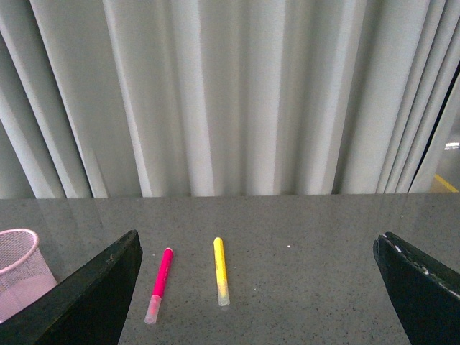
In the end effector frame, the vertical misalignment between the approach axis and the pink pen is 28.5 cm down.
To be in line with the pink pen, the fingertips should slide 11.3 cm left.
Projected onto the approach axis, the distance from the fingertips to the pink pen comes to 21.2 cm.
